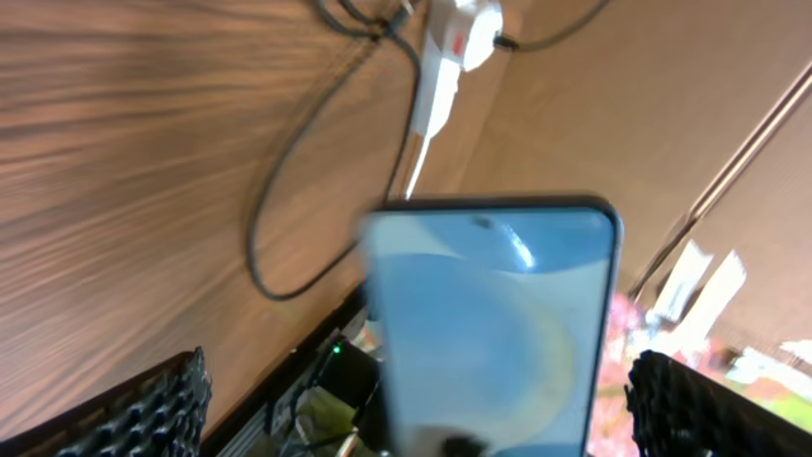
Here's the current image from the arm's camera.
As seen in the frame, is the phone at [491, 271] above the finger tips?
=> yes
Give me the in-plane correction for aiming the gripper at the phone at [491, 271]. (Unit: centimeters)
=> 2.6 centimeters right; 0.8 centimeters up
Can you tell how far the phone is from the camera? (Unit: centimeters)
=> 12.1 centimeters
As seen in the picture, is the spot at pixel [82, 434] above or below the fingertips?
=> below
